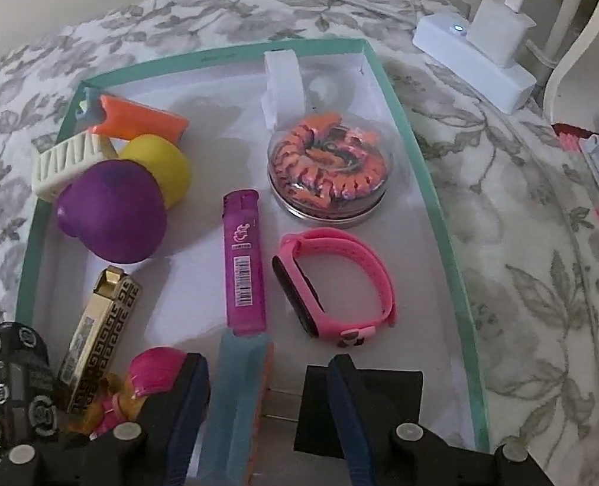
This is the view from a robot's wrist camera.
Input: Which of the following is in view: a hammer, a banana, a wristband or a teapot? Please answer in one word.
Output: Wristband
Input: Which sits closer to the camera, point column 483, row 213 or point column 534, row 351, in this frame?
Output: point column 534, row 351
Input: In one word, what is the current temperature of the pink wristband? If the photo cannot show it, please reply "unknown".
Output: Unknown
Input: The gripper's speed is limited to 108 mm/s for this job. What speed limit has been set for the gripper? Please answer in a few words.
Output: 108 mm/s
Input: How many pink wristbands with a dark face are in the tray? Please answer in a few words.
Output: One pink wristband
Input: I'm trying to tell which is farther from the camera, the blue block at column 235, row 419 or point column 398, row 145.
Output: point column 398, row 145
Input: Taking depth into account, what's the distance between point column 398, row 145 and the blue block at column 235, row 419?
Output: 18.3 cm
